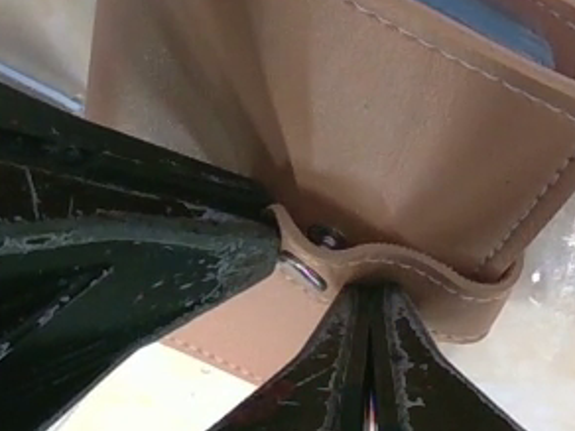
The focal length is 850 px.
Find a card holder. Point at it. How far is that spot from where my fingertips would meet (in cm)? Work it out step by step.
Where the fingertips would meet: at (373, 298), depth ≈ 14.9 cm
Card holder: at (341, 52), depth ≈ 11.7 cm
Ahead = object depth − fingertip depth = 11.7 − 14.9 = -3.2 cm
Right of the fingertips ≈ -0.4 cm
Down from the fingertips ≈ -3.8 cm
Distance = √(ahead² + right² + down²) = √((-3.2)² + (-0.4)² + (-3.8)²) = 5.0 cm
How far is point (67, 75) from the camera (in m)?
0.173
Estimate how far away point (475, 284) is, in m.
0.136
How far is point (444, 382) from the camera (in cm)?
9.9
